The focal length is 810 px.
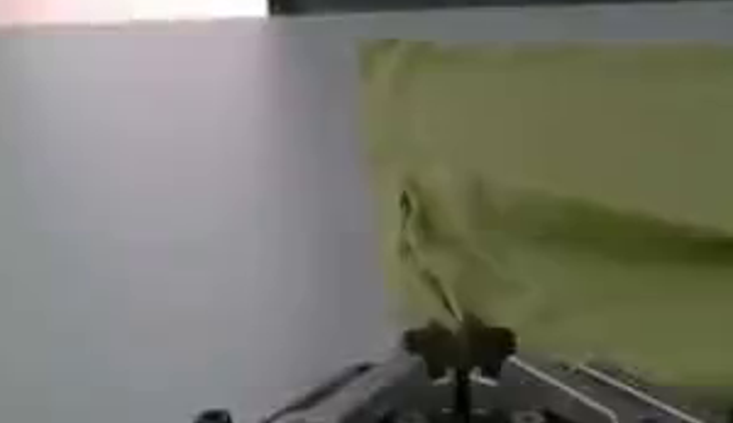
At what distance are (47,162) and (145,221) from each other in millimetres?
75

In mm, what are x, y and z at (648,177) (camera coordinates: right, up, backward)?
(118, 14, -330)

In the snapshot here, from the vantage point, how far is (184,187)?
0.335 metres

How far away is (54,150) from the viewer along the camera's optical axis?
14.46 inches

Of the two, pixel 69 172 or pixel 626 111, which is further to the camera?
pixel 626 111

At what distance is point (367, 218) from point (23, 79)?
0.243 metres

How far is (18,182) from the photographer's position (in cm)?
34.0

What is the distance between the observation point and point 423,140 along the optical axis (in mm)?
365

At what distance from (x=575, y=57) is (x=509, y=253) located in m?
0.203

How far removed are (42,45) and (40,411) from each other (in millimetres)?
326

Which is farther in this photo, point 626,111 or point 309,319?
point 626,111

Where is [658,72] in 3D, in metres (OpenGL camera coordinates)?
(0.161, 0.076, -0.431)

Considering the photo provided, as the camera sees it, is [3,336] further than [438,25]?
No

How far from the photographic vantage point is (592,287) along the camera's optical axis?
26.7 centimetres

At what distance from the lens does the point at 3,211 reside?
321 mm

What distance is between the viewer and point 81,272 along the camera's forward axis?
28.3 cm

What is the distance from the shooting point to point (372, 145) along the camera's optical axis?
1.185 ft
